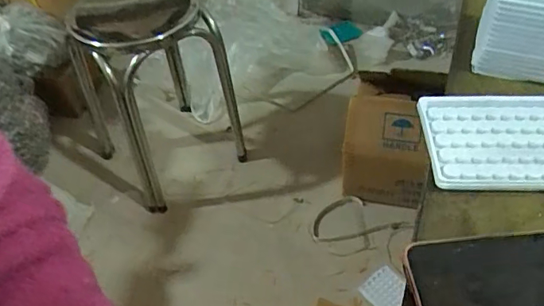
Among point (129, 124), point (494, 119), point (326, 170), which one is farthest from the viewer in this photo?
point (326, 170)

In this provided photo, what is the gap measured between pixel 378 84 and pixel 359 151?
0.185 meters

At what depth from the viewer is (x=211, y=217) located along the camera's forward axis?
4.105 feet

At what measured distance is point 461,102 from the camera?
39.8 cm

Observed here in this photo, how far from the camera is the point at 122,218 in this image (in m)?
1.287

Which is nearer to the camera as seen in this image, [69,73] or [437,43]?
[69,73]

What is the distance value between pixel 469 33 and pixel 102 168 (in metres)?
1.136

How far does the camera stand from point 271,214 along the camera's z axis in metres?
1.259

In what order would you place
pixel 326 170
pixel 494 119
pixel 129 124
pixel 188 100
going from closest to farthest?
pixel 494 119
pixel 129 124
pixel 326 170
pixel 188 100

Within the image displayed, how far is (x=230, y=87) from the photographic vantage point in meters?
1.327

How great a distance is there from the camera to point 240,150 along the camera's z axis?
1386 mm

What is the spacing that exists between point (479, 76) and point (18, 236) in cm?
38.3

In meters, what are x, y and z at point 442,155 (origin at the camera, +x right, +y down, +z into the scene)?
(0.130, 0.002, 0.371)

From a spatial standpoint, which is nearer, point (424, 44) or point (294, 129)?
point (294, 129)

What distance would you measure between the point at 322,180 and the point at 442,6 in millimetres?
716

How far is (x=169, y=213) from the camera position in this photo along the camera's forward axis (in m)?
1.297

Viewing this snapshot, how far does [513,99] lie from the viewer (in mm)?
395

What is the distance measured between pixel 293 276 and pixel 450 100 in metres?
0.797

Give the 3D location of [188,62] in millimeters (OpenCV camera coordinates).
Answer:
(-266, -288, 1546)

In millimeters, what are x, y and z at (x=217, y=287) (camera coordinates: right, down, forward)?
(-124, 307, 1125)

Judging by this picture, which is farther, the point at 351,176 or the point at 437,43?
the point at 437,43

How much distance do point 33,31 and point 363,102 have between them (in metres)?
0.981

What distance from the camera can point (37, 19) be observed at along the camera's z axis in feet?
4.677
